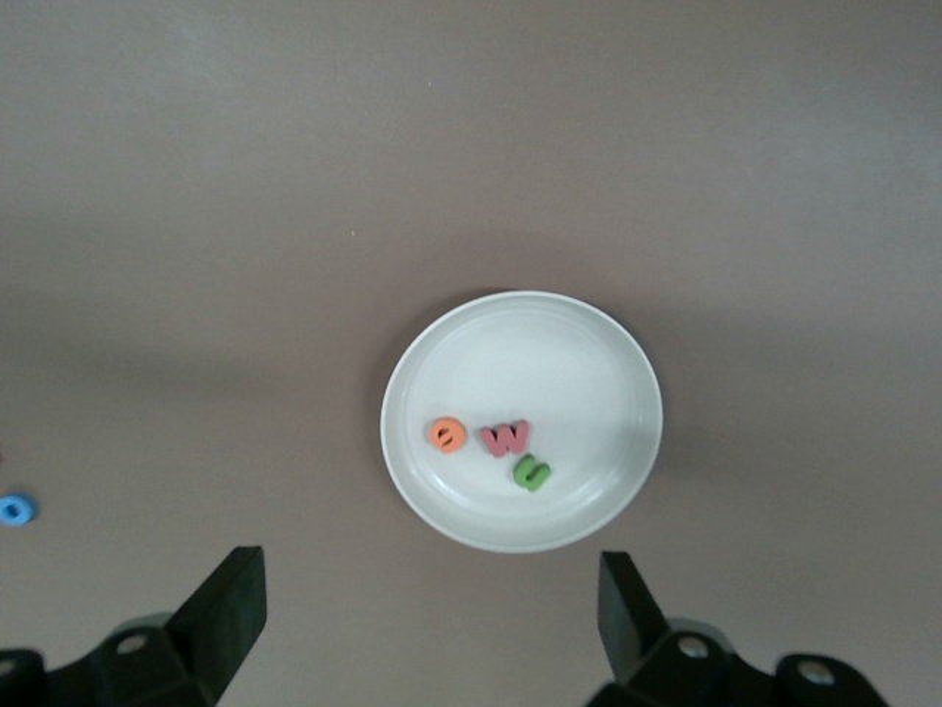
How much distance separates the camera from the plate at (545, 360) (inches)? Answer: 16.0 in from the camera.
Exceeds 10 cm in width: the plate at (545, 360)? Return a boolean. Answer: True
